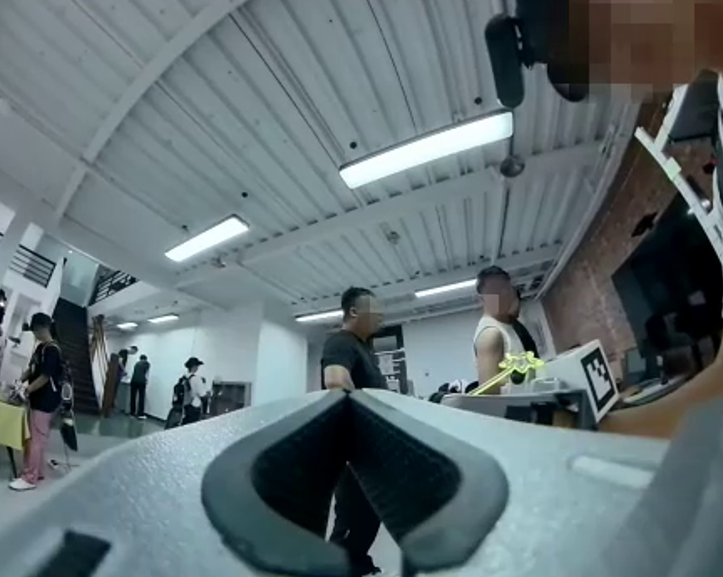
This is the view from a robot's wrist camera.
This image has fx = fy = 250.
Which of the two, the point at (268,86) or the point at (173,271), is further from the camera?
the point at (173,271)

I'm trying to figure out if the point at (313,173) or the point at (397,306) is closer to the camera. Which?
the point at (313,173)

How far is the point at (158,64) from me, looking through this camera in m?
0.88 meters

